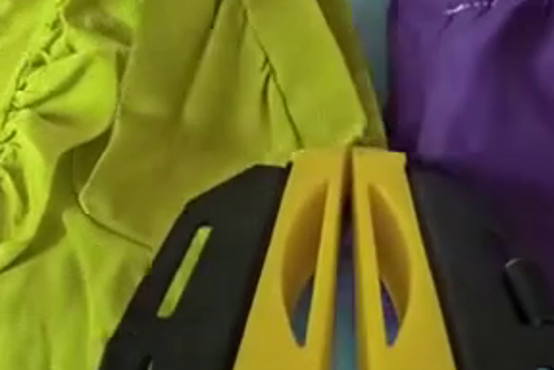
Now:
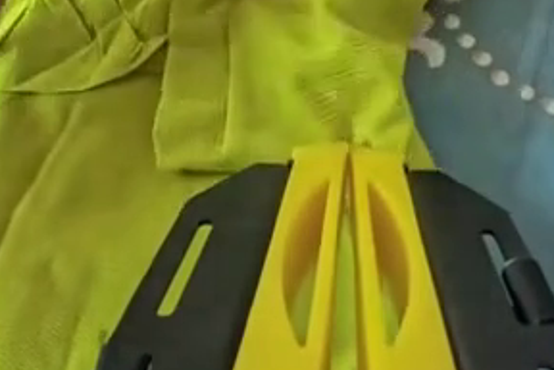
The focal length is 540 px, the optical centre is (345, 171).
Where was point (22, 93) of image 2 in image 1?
out of view
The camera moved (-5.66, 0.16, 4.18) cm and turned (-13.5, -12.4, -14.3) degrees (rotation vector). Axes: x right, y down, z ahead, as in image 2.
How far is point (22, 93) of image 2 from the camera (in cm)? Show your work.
Match in image 1: out of view, so can't triangulate
Depth: about 27.8 cm
